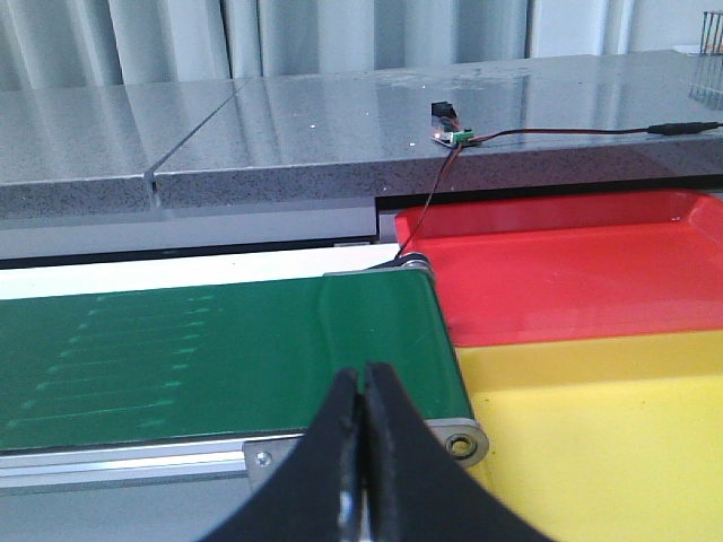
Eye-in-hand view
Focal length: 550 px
What distance is the red tray near [531, 270] from the robot's fingertips? Roughly is fine. Spell it out.
Answer: Four hundred thirty-nine millimetres
Relative to the gripper, where exactly is the yellow tray near [603, 428]: left/right, above/below, ahead/behind? Roughly is fine. Spell it out.
Answer: One hundred forty-six millimetres right; one hundred forty-seven millimetres down; one hundred eighty-seven millimetres forward
